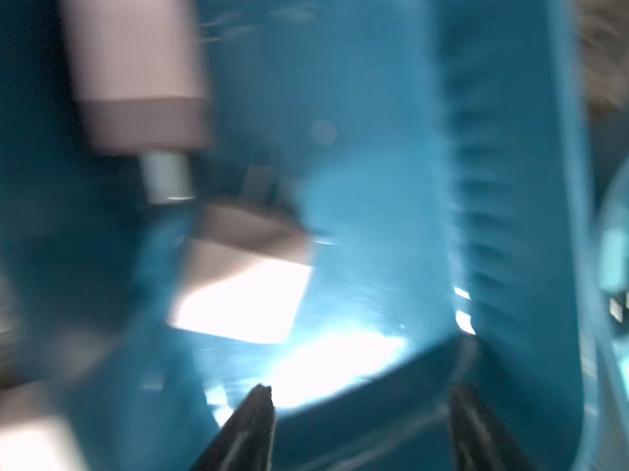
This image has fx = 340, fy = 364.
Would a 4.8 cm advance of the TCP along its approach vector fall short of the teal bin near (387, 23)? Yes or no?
Yes

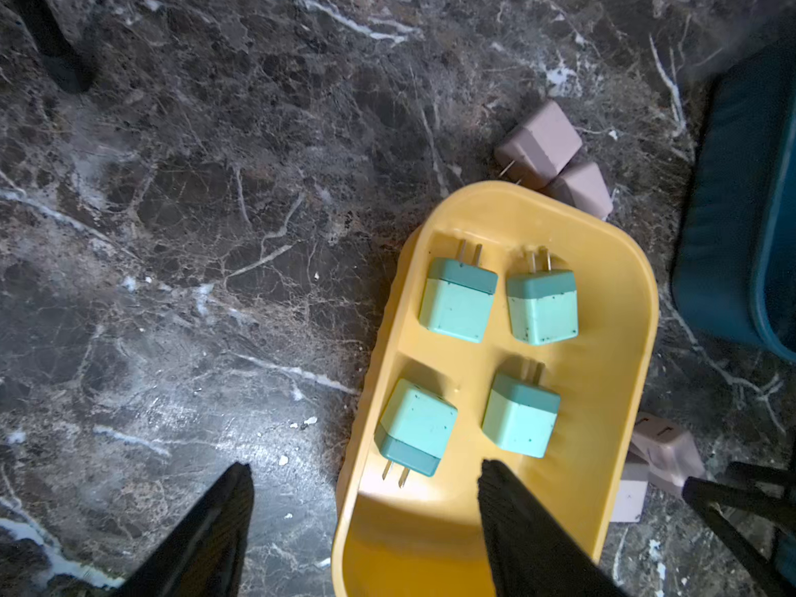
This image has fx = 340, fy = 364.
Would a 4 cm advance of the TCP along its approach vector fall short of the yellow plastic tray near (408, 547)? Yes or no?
Yes

